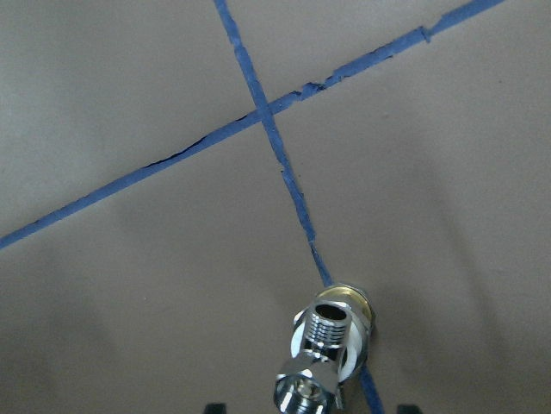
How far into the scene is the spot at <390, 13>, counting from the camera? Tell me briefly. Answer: Somewhere near 28.0 cm.
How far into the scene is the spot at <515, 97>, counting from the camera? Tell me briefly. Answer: Somewhere near 25.6 cm.
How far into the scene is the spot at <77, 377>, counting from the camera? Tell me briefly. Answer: Somewhere near 35.8 cm.
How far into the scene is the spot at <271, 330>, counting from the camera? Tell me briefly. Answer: Somewhere near 30.4 cm.
